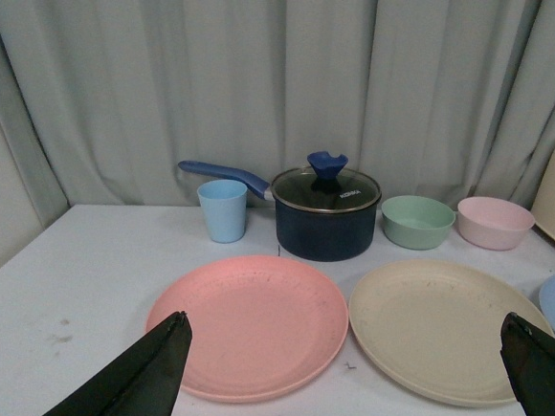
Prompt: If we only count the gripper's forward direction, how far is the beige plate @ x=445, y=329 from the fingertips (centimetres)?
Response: 25.5 centimetres.

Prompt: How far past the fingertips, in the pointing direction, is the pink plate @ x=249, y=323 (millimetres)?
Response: 263 millimetres.

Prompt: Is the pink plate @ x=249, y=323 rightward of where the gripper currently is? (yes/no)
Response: No.

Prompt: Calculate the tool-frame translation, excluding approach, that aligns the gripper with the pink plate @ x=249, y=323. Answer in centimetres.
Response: Left: 7.3 centimetres, down: 24.8 centimetres.

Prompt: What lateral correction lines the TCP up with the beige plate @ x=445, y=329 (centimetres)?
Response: Right: 15.9 centimetres.

